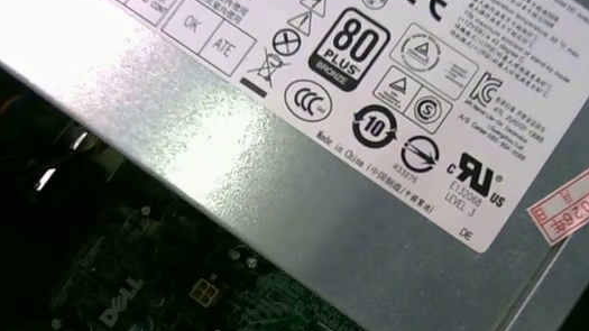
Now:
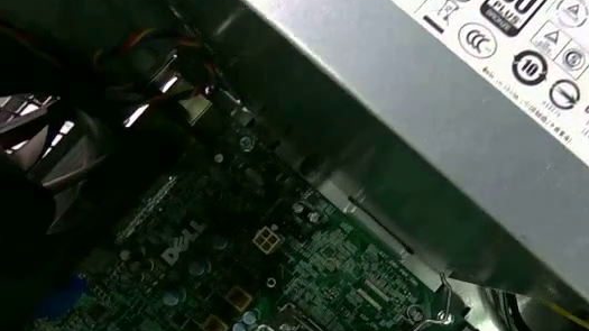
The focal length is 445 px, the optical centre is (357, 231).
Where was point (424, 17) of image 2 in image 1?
[242, 79]
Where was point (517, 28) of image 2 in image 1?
[356, 80]
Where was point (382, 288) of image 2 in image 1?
[335, 329]
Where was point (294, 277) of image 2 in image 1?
[241, 327]
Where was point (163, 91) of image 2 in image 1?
[73, 148]
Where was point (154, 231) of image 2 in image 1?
[89, 293]
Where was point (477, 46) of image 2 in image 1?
[308, 107]
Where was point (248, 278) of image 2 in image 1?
out of view
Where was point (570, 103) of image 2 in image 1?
[428, 164]
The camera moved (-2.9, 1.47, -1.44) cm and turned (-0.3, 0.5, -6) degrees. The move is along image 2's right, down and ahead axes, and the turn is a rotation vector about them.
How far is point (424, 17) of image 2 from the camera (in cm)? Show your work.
Match in image 1: (242, 79)
Lens distortion: small
Without the rotation = (242, 79) rotated by (0.3, -0.5, 6) degrees = (254, 65)
Shift in x = 254 − 424 = -170 px
Pixels from centre = 254 − 357 = -103 px
Depth = (focal length × move right − pixels from centre × move ahead) ÷ shift = (445 × (-2.9) − (-103) × (-1.44)) ÷ (-170) = (-1290.5 − 148.32) ÷ (-170) = -1438.82 ÷ (-170) = 8.5 cm
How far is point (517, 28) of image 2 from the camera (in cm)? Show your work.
Match in image 1: (356, 80)
Lens distortion: small
Without the rotation = (356, 80) rotated by (0.3, -0.5, 6) degrees = (368, 78)
Shift in x = 368 − 517 = -149 px
Pixels from centre = 368 − 357 = 11 px
Depth = (focal length × move right − pixels from centre × move ahead) ÷ shift = (445 × (-2.9) − 11 × (-1.44)) ÷ (-149) = (-1290.5 − (-15.84)) ÷ (-149) = -1274.66 ÷ (-149) = 8.6 cm
